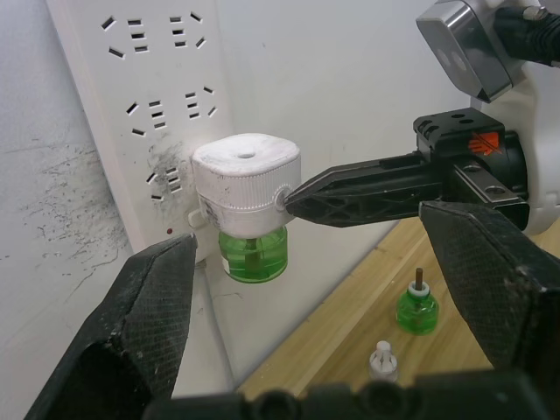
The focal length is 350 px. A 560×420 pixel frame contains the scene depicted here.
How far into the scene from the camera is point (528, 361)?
6.2 cm

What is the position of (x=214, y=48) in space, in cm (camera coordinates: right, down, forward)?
(-4.0, -9.4, 19.9)

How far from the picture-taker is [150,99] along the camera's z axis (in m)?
0.180

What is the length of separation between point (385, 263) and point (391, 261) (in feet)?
0.037

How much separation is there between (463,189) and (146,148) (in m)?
0.158

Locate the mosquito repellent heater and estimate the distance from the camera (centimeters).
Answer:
(246,173), 16.4 centimeters

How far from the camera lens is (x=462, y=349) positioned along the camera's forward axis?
0.346 meters

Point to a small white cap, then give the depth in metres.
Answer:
(382,359), 0.338 metres

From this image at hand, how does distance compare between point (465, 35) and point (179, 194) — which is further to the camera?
point (179, 194)

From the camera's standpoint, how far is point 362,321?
0.391 metres

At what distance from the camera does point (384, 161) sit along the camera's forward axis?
17.5 centimetres

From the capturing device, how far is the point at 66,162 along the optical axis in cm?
18.6

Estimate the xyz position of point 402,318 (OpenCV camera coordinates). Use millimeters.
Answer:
(134, 122, 384)

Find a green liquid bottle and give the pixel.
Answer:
[252, 254]

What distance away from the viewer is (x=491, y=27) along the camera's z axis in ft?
0.414

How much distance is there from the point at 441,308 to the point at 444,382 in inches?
15.12

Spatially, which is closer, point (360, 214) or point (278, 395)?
point (278, 395)

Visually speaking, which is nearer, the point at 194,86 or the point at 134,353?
the point at 134,353

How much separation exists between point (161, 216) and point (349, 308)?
0.278m

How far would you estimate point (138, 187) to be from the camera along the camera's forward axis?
19.0 centimetres
